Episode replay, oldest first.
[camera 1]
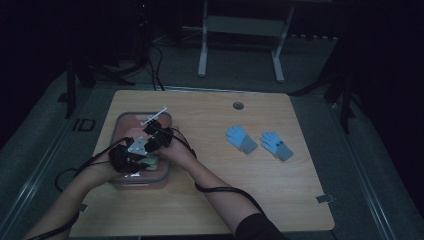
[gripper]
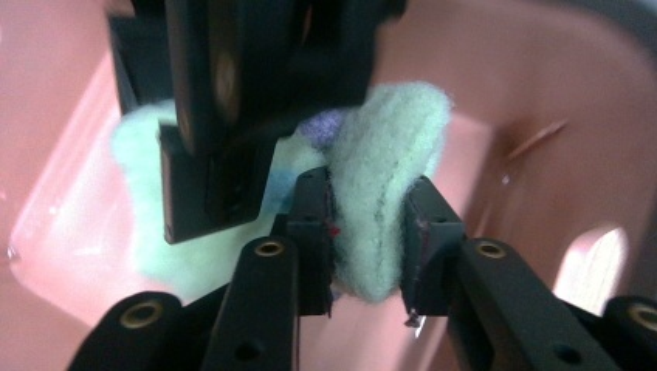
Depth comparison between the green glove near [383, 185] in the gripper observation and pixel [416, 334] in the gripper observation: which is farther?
pixel [416, 334] in the gripper observation
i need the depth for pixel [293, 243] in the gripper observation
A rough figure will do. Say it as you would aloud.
three inches
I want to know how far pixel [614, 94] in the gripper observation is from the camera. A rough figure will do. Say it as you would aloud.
four inches
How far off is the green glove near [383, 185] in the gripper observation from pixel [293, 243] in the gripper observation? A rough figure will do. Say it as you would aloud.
one inch
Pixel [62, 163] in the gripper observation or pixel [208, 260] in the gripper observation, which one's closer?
pixel [208, 260] in the gripper observation
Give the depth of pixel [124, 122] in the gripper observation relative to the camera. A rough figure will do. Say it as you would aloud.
four inches
